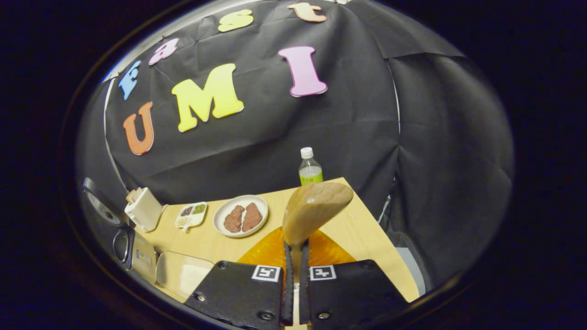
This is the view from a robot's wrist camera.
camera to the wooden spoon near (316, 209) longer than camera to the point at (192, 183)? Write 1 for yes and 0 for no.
0

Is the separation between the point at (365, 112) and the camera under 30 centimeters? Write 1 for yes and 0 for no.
0

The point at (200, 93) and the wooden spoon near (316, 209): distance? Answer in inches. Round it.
30 inches

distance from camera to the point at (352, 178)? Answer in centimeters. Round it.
74 centimeters

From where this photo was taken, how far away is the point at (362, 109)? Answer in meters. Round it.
0.60 meters

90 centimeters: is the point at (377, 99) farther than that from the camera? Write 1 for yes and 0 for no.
0

